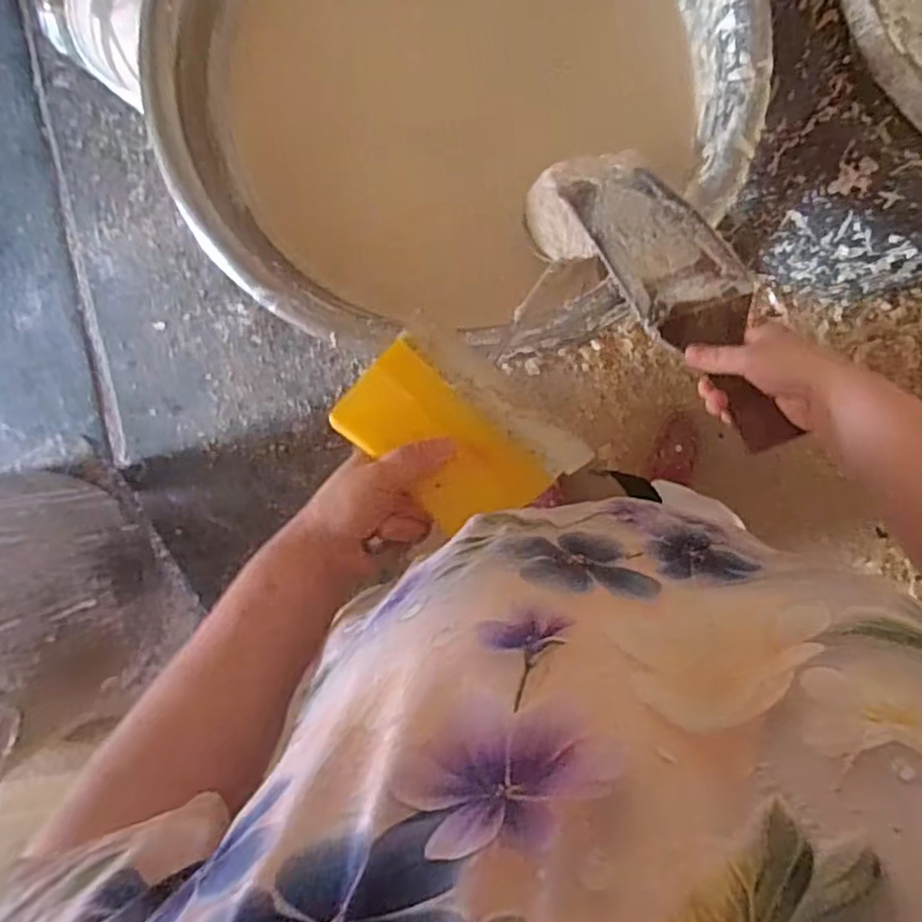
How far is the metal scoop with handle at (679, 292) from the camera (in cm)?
57.0
